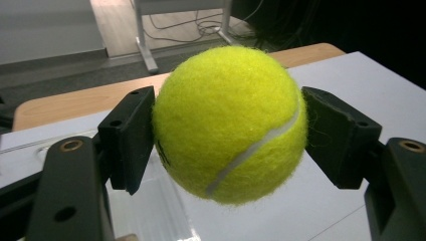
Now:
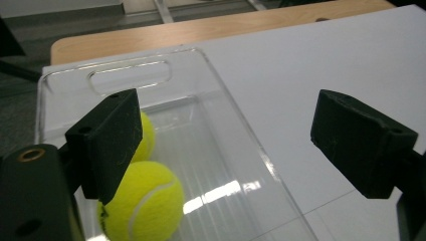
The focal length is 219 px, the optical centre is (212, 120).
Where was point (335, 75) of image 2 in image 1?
hidden
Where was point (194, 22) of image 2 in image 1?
[160, 77]
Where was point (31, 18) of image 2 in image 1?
[14, 65]
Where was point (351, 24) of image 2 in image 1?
[304, 72]
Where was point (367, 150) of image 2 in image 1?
on the gripper
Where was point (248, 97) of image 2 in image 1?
hidden
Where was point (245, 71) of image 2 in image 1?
hidden
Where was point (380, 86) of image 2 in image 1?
hidden
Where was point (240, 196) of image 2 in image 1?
out of view
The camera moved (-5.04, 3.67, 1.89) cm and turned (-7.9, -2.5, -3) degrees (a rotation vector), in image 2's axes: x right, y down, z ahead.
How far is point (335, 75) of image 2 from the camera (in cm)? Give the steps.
In image 1: hidden, so can't triangulate
Depth ≈ 35.3 cm
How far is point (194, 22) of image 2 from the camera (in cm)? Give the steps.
In image 1: (160, 77)
Lens distortion: small
Without the rotation = (160, 77) rotated by (7.9, 2.5, 3) degrees = (171, 43)
Parallax in x = 171 - 194 = -23 px
Pixels from centre = 171 - 212 = -41 px
Depth = (focal length × move right - pixels from centre × move ahead) / parallax = (219 × (-5.04) - (-41) × 1.89) / (-23) = (-1103.76 - (-77.49)) / (-23) = -1026.27 / (-23) = 44.6 cm
